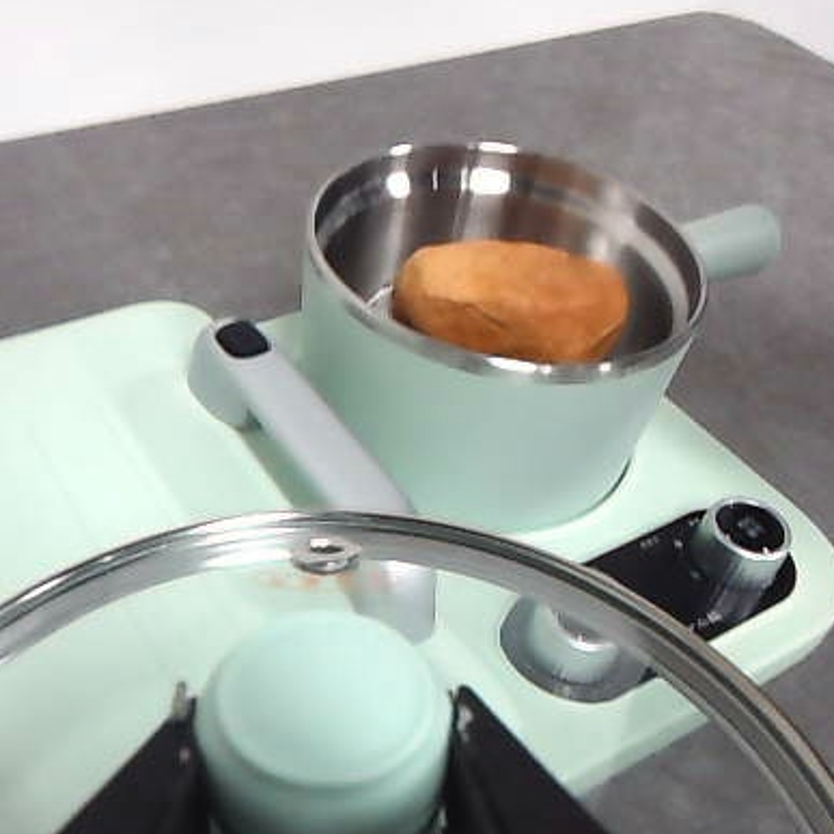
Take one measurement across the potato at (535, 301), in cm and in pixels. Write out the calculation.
Real size ~ 9.2 cm
Edges: (393, 284), (628, 313)
Apparent size = sqrt((628 - 393)**2 + (313 - 284)**2) = 237 px
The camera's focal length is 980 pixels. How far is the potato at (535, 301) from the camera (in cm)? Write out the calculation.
Depth = focal length * real size / apparent size = 980 * 9.2 / 237 = 38.0 cm
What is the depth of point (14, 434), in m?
0.36
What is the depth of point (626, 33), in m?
0.90
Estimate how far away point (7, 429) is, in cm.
36.3
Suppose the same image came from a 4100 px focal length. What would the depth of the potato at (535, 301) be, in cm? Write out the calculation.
Depth = focal length * real size / apparent size = 4100 * 9.2 / 237 = 159.2 cm
